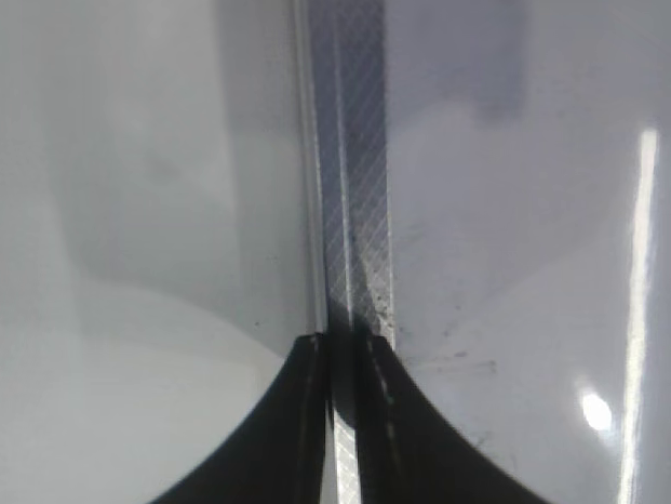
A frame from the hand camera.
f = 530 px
[request] How far does the frame strip at pixel (352, 209) lie from the point of view of this shot in cm? Tell me briefly.
[reply] Maybe 12.6 centimetres.
[request] How far is the spot at (131, 410) from where the picture was taken in cm? Answer in a sentence.
[reply] Its depth is about 13.1 centimetres.
[request] Estimate depth: the spot at (647, 43). Use cm. Answer in a sentence.
[reply] Its depth is about 12.9 centimetres.
[request] Estimate the true distance between the spot at (314, 394) and the frame strip at pixel (352, 209). Use cm. Tell me briefly.
[reply] Around 4.9 centimetres, point to point.
[request] Camera distance of the spot at (88, 305) in cm? Tell me briefly.
[reply] 12.2 centimetres or so.
[request] Is it the case that the spot at (394, 262) lies farther from the camera than the spot at (314, 394)?
[reply] yes
[request] Find the distance between the spot at (394, 262) and the spot at (107, 23). Use cm. Tell me briefly.
[reply] Close to 8.2 centimetres.
[request] What's the range from the camera to the spot at (107, 23) in cm? Tell me briefly.
[reply] Depth: 10.7 centimetres.
